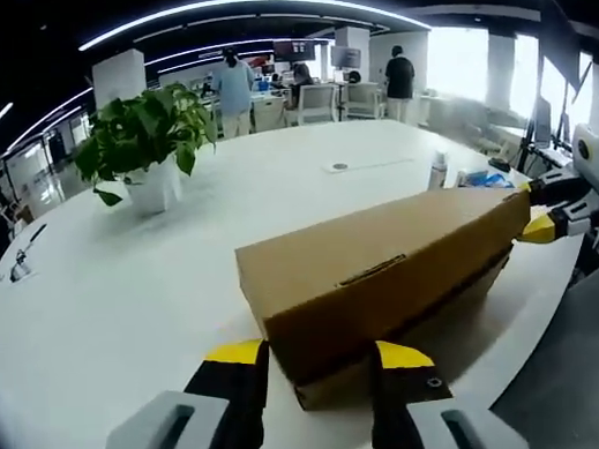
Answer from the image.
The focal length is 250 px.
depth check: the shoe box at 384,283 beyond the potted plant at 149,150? no
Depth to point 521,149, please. 750 millimetres
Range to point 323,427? 164 millimetres
